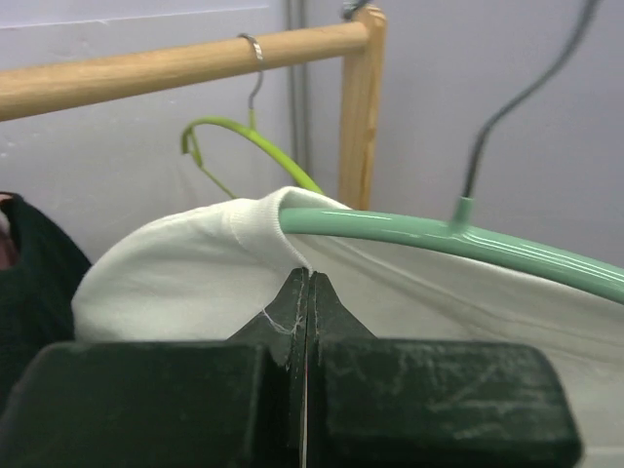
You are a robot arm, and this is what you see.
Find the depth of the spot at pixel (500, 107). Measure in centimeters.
It's roughly 49.2 centimeters from the lens.

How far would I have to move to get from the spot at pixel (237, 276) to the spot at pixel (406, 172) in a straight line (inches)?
About 20.6 inches, straight-line.

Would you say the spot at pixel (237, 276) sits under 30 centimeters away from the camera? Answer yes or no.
yes

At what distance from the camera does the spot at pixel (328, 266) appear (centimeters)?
It's roughly 15.1 centimeters from the lens.

